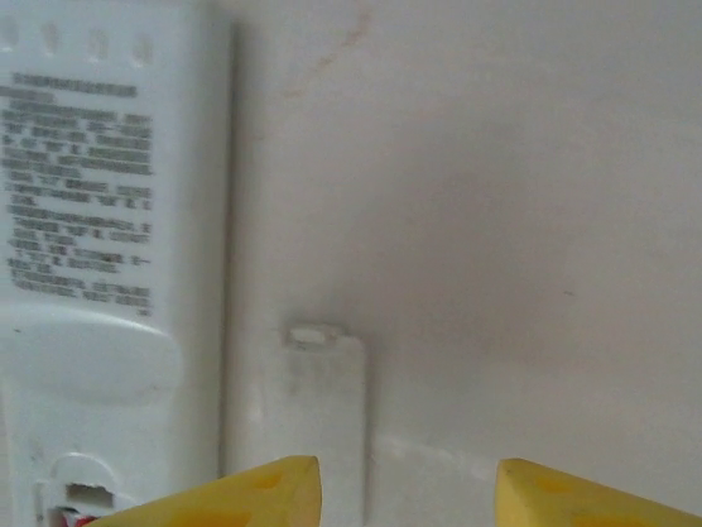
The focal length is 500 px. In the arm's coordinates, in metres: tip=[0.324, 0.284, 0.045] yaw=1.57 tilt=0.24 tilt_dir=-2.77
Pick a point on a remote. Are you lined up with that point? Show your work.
Remote: pixel (107, 240)
Spot straight below the gripper: (418, 412)
Gap right in the image: about -0.062 m
Gap up in the image: about 0.043 m
Image right, in the arm's axes = (cos(yaw), sin(yaw)) = (cos(1.57), sin(1.57)) = (0.001, 1.000)
Image up, in the arm's axes = (-sin(yaw), cos(yaw)) = (-1.000, 0.001)
Move = gap right * image right + gap up * image up = -0.062 * (0.001, 1.000) + 0.043 * (-1.000, 0.001) = (-0.043, -0.062) m
New position = tip + move = (0.324, 0.284) + (-0.043, -0.062) = (0.281, 0.222) m
Distance to move = sqrt((-0.043)^2 + (-0.062)^2) = 0.075 m
Lined up (within 0.02 m)? 0.075 >= 0.02, so no
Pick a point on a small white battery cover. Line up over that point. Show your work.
Small white battery cover: pixel (313, 424)
Spot straight below the gripper: (418, 412)
Gap right in the image: about -0.027 m
Gap up in the image: about -0.005 m
Image right, in the arm's axes = (cos(yaw), sin(yaw)) = (cos(1.57), sin(1.57)) = (0.001, 1.000)
Image up, in the arm's axes = (-sin(yaw), cos(yaw)) = (-1.000, 0.001)
Move = gap right * image right + gap up * image up = -0.027 * (0.001, 1.000) + (-0.005) * (-1.000, 0.001) = (0.005, -0.027) m
New position = tip + move = (0.324, 0.284) + (0.005, -0.027) = (0.329, 0.257) m
Distance to move = sqrt(0.005^2 + (-0.027)^2) = 0.027 m
Already lined up (within 0.02 m)? 0.027 >= 0.02, so no
